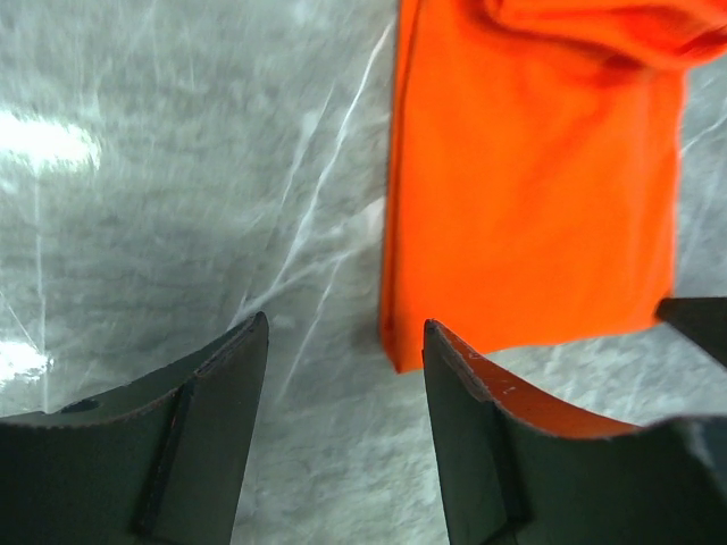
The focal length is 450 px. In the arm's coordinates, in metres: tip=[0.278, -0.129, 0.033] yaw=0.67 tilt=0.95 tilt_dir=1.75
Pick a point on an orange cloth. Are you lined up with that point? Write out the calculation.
Orange cloth: at (534, 175)
Spot straight below the gripper: (309, 316)
Error right in the image ≈ 0.112 m
Error up in the image ≈ 0.061 m
Image right, in the arm's axes = (cos(yaw), sin(yaw)) = (cos(0.67), sin(0.67)) = (0.784, 0.621)
Image up, in the arm's axes = (-sin(yaw), cos(yaw)) = (-0.621, 0.784)
Move = error right * image right + error up * image up = 0.112 * (0.784, 0.621) + 0.061 * (-0.621, 0.784) = (0.050, 0.117) m
Target = tip + move = (0.278, -0.129) + (0.050, 0.117) = (0.328, -0.012) m
Length of the move = sqrt(0.050^2 + 0.117^2) = 0.127 m
Lined up (within 0.02 m)? 0.127 >= 0.02, so no
